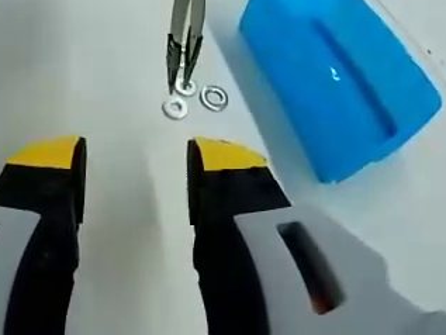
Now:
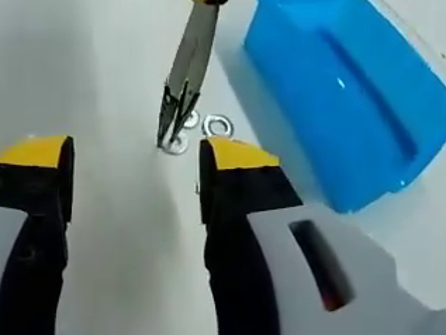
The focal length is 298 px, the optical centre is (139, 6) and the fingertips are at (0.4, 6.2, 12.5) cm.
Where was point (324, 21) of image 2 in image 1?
[316, 11]
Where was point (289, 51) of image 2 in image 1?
[281, 35]
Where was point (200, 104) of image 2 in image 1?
[198, 73]
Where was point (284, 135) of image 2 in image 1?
[275, 111]
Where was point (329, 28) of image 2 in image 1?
[321, 18]
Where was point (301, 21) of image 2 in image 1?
[295, 9]
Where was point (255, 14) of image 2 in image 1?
out of view
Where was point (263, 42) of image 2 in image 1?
[258, 26]
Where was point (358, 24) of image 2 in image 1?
[348, 15]
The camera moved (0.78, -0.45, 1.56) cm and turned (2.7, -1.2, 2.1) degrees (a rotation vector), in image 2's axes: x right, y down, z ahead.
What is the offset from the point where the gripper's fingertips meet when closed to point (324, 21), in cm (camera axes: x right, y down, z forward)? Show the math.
In image 1: (316, 11)
Lens distortion: too large to triangulate
Estimated depth ≈ 24.0 cm
Right of the camera ≈ 17.3 cm
Down from the camera ≈ 1.5 cm
From the fingertips = (right, down, depth) - fingertips = (17.3, 1.5, 24.0) - (0.4, 6.2, 12.5) = (16.9, -4.7, 11.5) cm
If I closed now, would that point be between the fingertips? no
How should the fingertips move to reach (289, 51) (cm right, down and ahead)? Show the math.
In image 1: (281, 35)
Lens distortion: too large to triangulate
Estimated depth ≈ 17.0 cm
Right of the camera ≈ 9.5 cm
Down from the camera ≈ 2.9 cm
From the fingertips = (right, down, depth) - fingertips = (9.5, 2.9, 17.0) - (0.4, 6.2, 12.5) = (9.1, -3.3, 4.5) cm
If I closed now, would that point be between the fingertips? no
